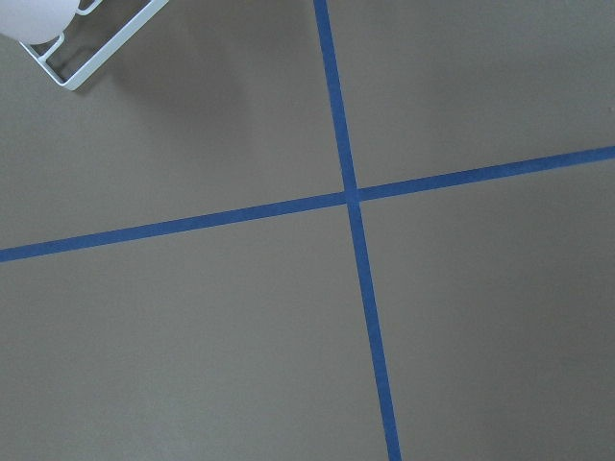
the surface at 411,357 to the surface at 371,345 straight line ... 33 mm
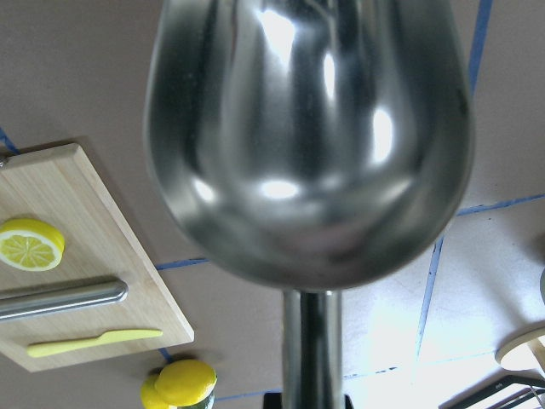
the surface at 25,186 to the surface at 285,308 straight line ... 318 mm
